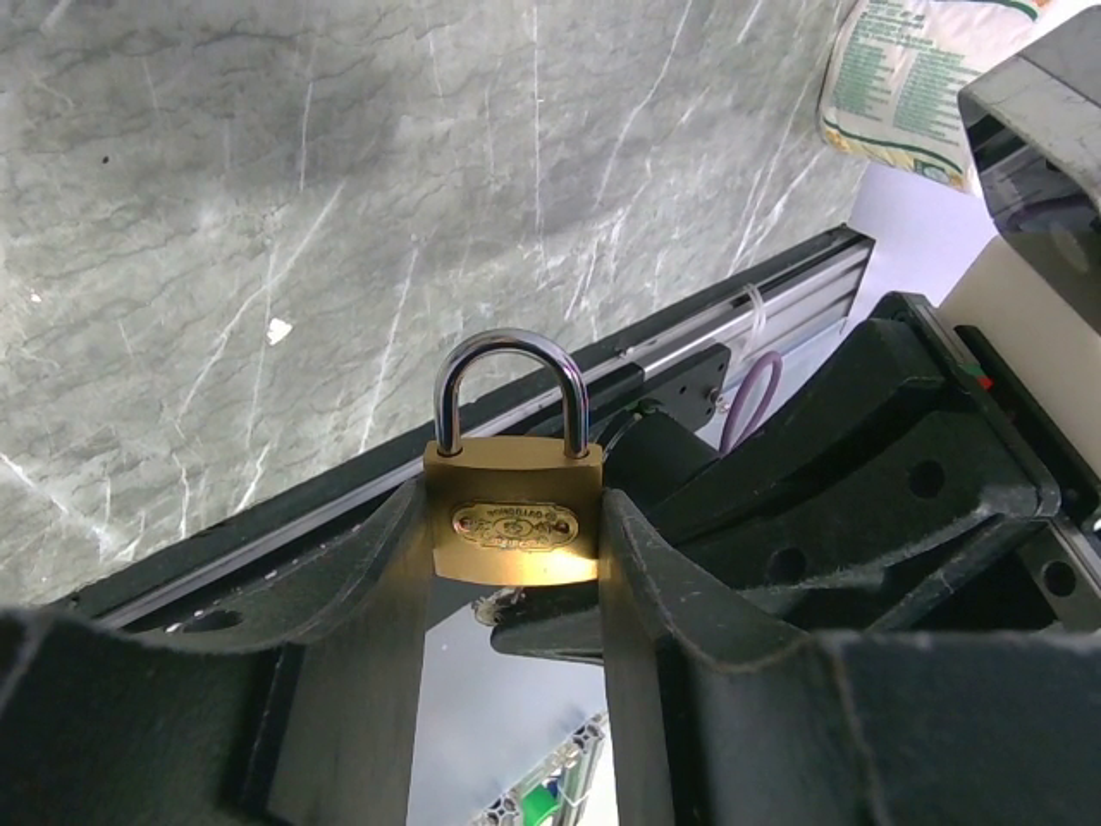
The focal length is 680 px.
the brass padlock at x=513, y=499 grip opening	3.6 centimeters
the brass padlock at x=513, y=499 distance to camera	13.8 centimeters
